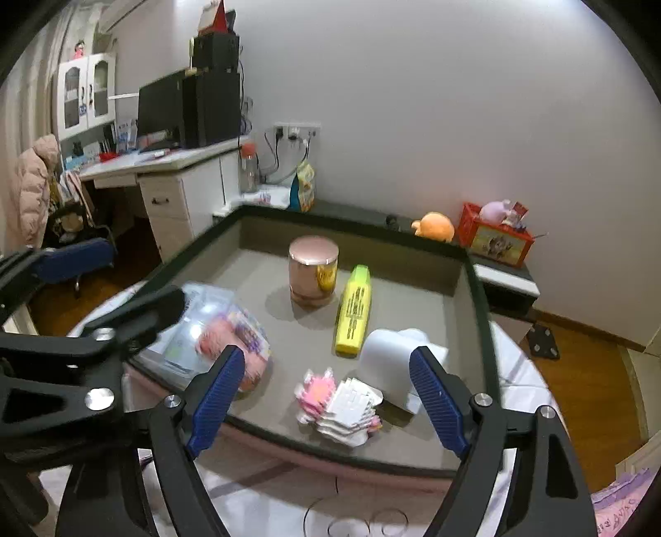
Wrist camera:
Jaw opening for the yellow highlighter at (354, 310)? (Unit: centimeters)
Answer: Approximately 2.5 cm.
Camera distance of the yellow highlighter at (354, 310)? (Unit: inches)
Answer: 8.8 in, roughly.
